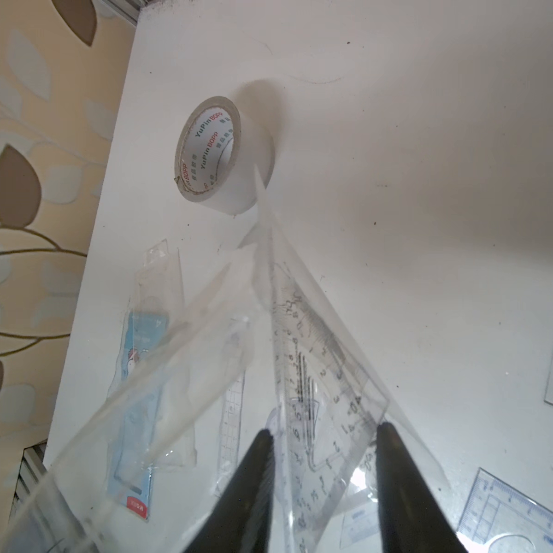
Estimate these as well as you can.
Where is the tape roll at column 223, row 133 relative to my fingertips, in my own frame? -> 104 millimeters left, 63 millimeters up, 294 millimeters forward
Across and up/down, how far is the ruler at column 502, row 513 from where the TCP is pointing? -> 109 millimeters right, 117 millimeters down
The ruler at column 502, row 513 — how far ahead of the fingertips along the approach axis? -> 44 millimeters
